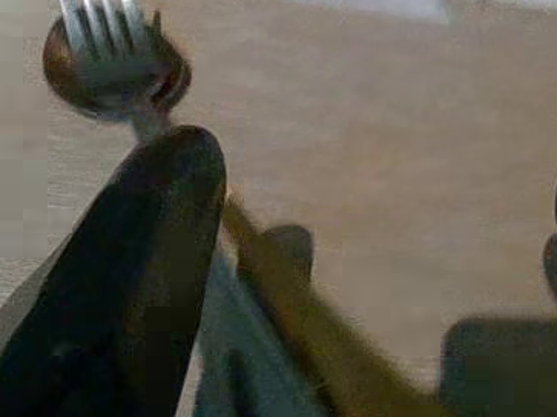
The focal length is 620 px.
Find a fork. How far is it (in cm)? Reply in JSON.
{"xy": [118, 66], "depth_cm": 19.5}
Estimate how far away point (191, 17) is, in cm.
23.5
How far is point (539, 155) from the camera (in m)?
0.168
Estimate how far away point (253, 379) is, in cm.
12.0
